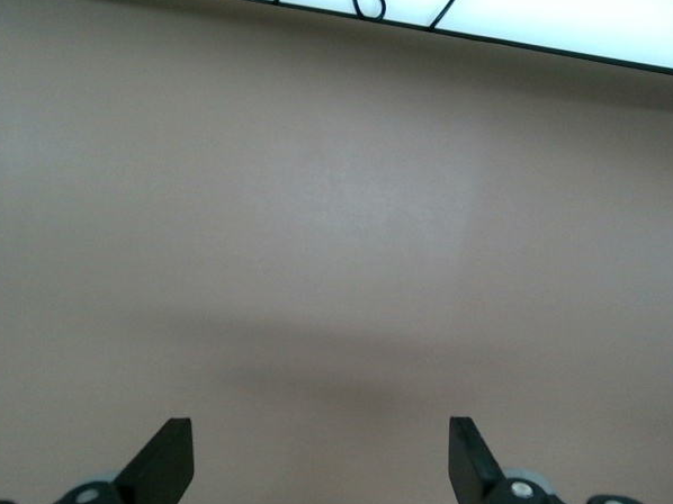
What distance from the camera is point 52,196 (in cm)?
60.9

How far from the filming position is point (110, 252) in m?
0.608

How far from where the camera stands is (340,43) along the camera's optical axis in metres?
0.601

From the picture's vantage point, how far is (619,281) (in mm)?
597

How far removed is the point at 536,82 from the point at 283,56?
0.351 metres

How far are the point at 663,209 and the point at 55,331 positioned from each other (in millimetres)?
866

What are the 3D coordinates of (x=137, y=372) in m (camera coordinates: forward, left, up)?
(0.608, 0.276, -0.169)

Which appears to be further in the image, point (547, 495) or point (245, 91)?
point (245, 91)

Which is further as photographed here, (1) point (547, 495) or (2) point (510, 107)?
(2) point (510, 107)

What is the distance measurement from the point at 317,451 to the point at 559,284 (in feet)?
1.353

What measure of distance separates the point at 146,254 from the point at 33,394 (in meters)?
0.253

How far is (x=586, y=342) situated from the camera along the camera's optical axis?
598 millimetres

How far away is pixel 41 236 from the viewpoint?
609mm

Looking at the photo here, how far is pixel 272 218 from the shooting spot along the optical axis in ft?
1.983

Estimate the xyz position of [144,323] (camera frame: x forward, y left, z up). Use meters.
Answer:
(0.608, 0.266, -0.099)

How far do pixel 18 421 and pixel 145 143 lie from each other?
42.6cm

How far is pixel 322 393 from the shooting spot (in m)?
0.604

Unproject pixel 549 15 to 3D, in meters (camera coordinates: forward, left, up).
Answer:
(0.584, -0.289, 0.321)

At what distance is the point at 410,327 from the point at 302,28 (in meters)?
0.437

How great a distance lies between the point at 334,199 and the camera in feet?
1.977

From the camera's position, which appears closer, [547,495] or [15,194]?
[547,495]
